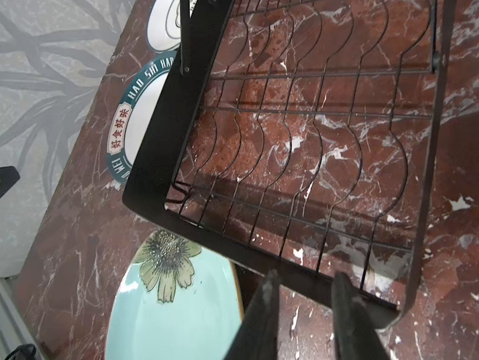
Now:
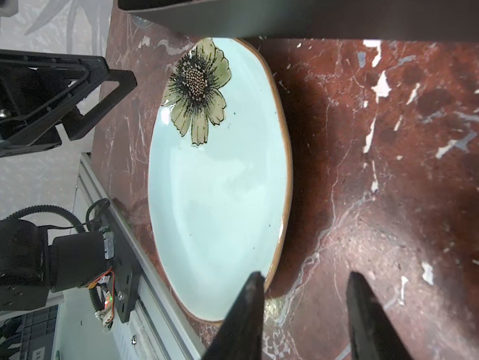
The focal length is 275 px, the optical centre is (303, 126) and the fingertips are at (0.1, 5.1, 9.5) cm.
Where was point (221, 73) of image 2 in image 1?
[193, 246]
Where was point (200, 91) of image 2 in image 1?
[171, 255]
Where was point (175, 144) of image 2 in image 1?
[140, 298]
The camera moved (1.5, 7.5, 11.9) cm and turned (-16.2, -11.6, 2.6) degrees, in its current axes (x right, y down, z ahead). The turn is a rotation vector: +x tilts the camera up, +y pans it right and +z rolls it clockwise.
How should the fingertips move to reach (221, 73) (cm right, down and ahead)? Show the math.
Same point in image 1: (193, 246)
Lens distortion: small, but non-square pixels can throw off triangulation
Estimated depth ≈ 22.4 cm
Right of the camera ≈ -6.6 cm
Down from the camera ≈ -4.1 cm
From the fingertips = (right, down, depth) - fingertips = (-6.6, -4.1, 22.4) - (0.1, 5.1, 9.5) = (-6.7, -9.2, 12.9) cm
Is that point where the fingertips would close? no
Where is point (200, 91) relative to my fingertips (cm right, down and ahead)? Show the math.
Same point in image 1: (171, 255)
Lens distortion: small, but non-square pixels can throw off triangulation
Estimated depth ≈ 24.8 cm
Right of the camera ≈ -9.3 cm
Down from the camera ≈ -3.0 cm
From the fingertips = (right, down, depth) - fingertips = (-9.3, -3.0, 24.8) - (0.1, 5.1, 9.5) = (-9.4, -8.1, 15.3) cm
Is that point where the fingertips would close? no
